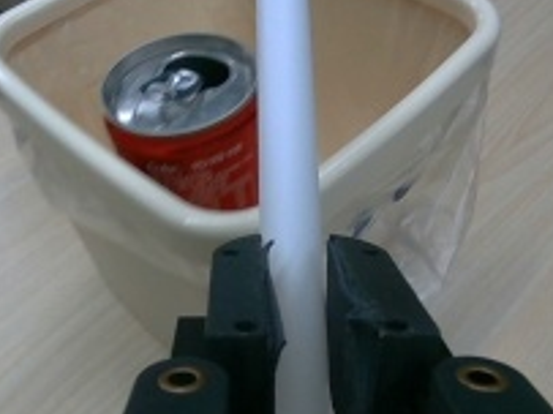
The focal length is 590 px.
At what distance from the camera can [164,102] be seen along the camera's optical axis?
0.639 ft

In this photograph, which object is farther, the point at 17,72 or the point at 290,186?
the point at 17,72

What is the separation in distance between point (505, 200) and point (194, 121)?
0.783ft

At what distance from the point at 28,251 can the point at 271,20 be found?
0.268 meters

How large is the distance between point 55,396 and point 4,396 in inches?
1.08

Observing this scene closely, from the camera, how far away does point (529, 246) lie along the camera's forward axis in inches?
13.30

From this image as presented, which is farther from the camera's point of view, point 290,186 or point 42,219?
point 42,219

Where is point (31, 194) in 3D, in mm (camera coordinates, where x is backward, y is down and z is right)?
(-384, -8, -162)

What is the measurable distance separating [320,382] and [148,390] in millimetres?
35

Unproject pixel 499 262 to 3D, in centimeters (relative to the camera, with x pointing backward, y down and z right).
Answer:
(-33.1, 3.1, 12.3)

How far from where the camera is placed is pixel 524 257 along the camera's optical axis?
13.09 inches

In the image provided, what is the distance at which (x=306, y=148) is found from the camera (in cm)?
11.6

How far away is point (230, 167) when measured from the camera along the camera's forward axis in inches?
7.82

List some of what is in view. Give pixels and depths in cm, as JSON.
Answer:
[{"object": "red can", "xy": [183, 113], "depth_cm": 19.1}, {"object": "white straw", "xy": [281, 126], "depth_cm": 11.8}, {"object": "cream square pot", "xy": [156, 243], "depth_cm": 18.6}]

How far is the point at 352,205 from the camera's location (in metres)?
0.194

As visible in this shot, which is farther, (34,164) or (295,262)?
(34,164)

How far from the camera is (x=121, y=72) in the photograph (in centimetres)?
20.8

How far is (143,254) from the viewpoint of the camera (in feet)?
0.673
